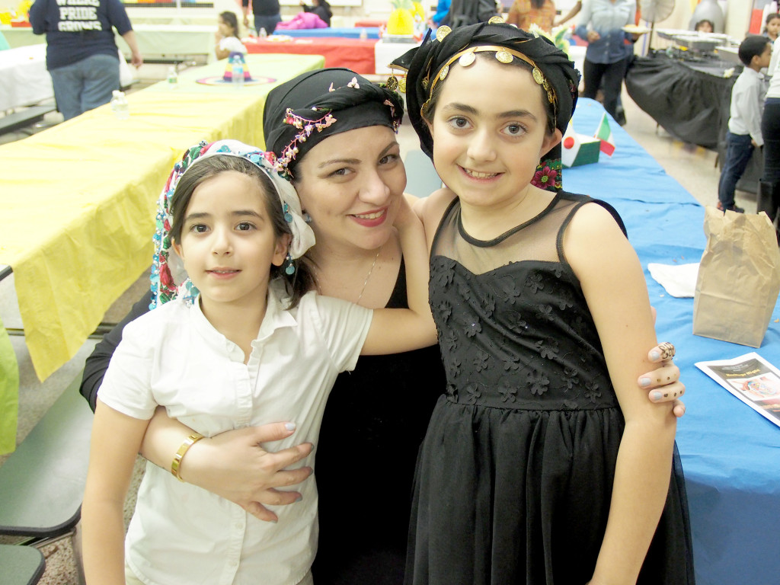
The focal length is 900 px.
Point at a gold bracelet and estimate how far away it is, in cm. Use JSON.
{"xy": [182, 453], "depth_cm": 106.0}
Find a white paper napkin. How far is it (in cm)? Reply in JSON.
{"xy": [676, 278], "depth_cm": 168.0}
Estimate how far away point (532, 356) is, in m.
1.033
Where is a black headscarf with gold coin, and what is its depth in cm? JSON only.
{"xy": [491, 40], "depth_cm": 101.5}
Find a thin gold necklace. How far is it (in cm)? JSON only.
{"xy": [368, 277], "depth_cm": 120.9}
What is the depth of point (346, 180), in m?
1.114
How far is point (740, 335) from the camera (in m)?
1.436
